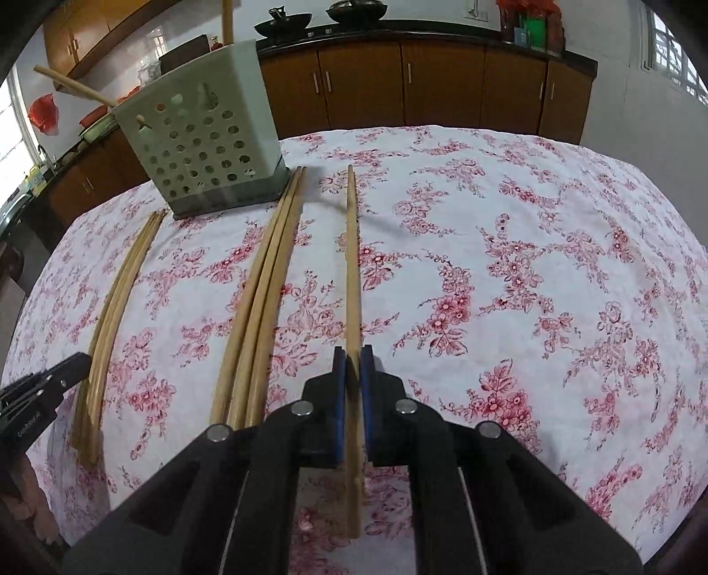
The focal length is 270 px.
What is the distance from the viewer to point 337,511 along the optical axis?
3.49 inches

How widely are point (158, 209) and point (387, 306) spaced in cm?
30.0

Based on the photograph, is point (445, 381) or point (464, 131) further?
point (464, 131)

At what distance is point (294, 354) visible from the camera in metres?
0.14

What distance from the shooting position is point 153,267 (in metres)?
0.20

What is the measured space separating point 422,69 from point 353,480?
1.43 meters

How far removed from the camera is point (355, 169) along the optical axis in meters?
0.24

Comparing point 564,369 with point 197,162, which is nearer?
point 564,369

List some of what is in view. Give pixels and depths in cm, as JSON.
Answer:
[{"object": "single chopstick", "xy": [353, 248], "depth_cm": 17.5}]

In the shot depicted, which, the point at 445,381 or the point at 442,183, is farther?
the point at 442,183

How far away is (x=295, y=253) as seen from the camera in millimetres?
182

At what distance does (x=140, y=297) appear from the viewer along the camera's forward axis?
0.582 feet

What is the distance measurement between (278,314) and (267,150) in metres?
0.14

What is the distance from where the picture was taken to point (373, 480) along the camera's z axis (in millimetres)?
96

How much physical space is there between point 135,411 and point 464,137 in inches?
16.50

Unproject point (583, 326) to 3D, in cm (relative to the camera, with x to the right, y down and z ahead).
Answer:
(14.2, 2.3, 12.1)

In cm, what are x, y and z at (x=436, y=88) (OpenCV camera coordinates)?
(40.8, -97.2, 100.9)

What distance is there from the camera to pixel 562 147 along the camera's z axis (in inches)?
10.70
